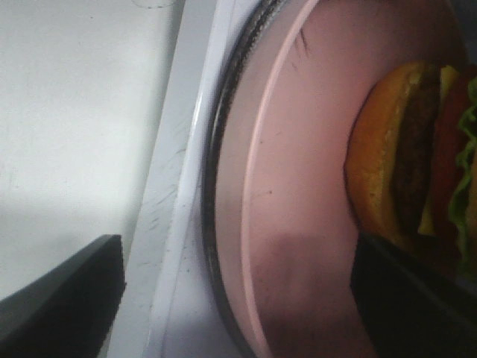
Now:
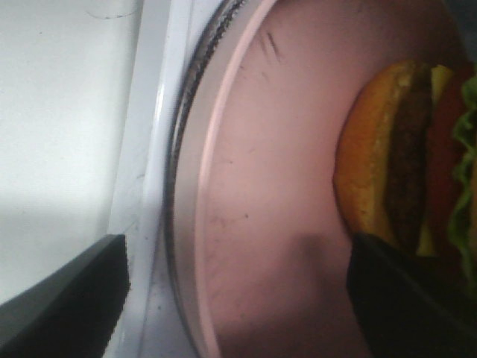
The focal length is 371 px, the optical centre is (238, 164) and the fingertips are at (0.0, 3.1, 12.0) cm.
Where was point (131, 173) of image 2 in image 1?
[170, 149]
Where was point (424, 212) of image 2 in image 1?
[427, 195]
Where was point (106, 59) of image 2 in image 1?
[147, 46]
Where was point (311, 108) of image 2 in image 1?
[330, 100]
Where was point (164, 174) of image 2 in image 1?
[204, 148]
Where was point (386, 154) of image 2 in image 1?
[396, 143]
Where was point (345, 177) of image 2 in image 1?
[356, 163]
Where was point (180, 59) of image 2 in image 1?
[222, 48]
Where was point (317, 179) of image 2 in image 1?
[330, 165]
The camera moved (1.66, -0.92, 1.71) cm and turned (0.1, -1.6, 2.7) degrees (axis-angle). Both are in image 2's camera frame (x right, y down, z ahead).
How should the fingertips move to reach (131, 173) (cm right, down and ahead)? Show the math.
Match in image 1: (170, 149)
Lens distortion: small
Corrected for the turn = (170, 149) rotated by (-0.1, 1.6, -2.7) degrees = (180, 153)
Shift in x = 180 - 131 = 49 px
Pixels from centre = 180 - 238 = -58 px
Depth = (focal length · move right - pixels from centre · move ahead) / shift = (371 · 1.66 - (-58) · 1.71) / 49 = (615.86 - (-99.18)) / 49 = 715.04 / 49 = 14.6 cm
Right of the camera = (x - centre x) · depth / focal length = (131 - 238) · 14.6 / 371 = -4.2 cm
Down from the camera = (y - centre y) · depth / focal length = (173 - 164) · 14.6 / 371 = 0.4 cm
Offset = (right, down, depth) - fingertips = (-4.2, 0.4, 14.6) - (0.0, 3.1, 12.0) = (-4.2, -2.7, 2.6) cm
Is that point where the fingertips would close? no
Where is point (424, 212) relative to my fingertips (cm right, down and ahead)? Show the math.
Match in image 1: (427, 195)
Lens distortion: small
Corrected for the turn = (427, 195) rotated by (-0.1, 1.6, -2.7) degrees = (442, 187)
Shift in y = 187 - 212 = -25 px
Pixels from centre = 187 - 164 = 23 px
Depth = (focal length · move down - pixels from centre · move ahead) / shift = (371 · (-0.92) - 23 · 1.71) / (-25) = (-341.32 - 39.33) / (-25) = -380.65 / (-25) = 15.2 cm
Right of the camera = (x - centre x) · depth / focal length = (424 - 238) · 15.2 / 371 = 7.6 cm
Down from the camera = (y - centre y) · depth / focal length = (212 - 164) · 15.2 / 371 = 2.0 cm
Offset = (right, down, depth) - fingertips = (7.6, 2.0, 15.2) - (0.0, 3.1, 12.0) = (7.6, -1.1, 3.2) cm
Is that point where the fingertips would close? no
